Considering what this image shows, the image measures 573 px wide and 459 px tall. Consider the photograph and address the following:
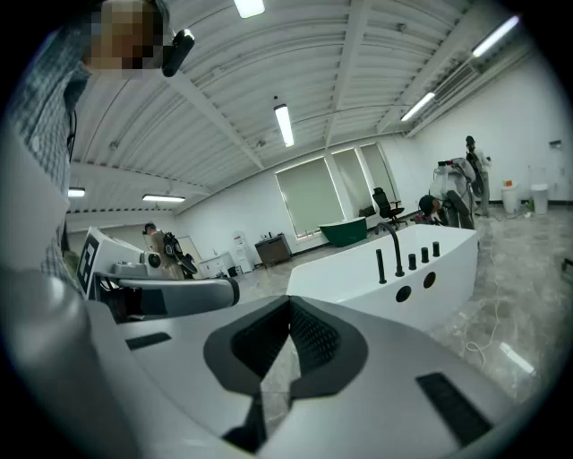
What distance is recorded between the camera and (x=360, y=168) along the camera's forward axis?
375.2 centimetres

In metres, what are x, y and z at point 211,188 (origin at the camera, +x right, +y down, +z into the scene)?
(-2.560, -1.296, 3.925)

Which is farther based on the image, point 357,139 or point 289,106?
point 357,139

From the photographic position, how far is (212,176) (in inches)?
131.32

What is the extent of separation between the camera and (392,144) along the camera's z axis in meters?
3.34

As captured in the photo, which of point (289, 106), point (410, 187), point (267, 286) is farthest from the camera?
point (410, 187)

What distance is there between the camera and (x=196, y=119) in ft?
4.66

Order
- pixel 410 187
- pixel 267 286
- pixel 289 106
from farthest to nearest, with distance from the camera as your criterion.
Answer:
pixel 410 187 → pixel 267 286 → pixel 289 106

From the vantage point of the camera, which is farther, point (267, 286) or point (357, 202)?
point (357, 202)

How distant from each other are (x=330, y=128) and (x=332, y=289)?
3.31m

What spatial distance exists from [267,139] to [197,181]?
2.27 metres

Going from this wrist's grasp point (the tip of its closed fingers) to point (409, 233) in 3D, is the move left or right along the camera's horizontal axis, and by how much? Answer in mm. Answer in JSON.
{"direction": "right", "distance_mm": 1241}

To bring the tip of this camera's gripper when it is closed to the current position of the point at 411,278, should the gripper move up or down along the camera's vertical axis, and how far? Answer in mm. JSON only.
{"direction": "down", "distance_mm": 227}

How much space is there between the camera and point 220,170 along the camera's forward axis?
127.63 inches

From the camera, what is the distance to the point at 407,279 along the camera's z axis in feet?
1.92

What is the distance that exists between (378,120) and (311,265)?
4370 mm

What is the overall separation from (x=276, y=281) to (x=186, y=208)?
4.13m

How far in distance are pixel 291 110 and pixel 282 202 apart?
2.43 metres

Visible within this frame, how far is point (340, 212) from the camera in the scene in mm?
3990

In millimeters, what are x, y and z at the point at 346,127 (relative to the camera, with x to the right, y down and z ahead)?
(1503, -2737, 3009)

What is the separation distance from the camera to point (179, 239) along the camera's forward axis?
12.923 ft

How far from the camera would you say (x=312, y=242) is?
13.244ft

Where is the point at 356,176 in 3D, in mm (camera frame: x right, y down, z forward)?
(2054, -1630, 3795)

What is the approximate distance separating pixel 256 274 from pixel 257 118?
11.661 feet

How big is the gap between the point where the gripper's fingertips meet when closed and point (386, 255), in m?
1.34

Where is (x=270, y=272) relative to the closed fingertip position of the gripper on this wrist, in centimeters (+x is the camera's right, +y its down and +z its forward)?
(-50.0, 106.4, 324.5)

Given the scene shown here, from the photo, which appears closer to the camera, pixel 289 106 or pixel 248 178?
pixel 289 106
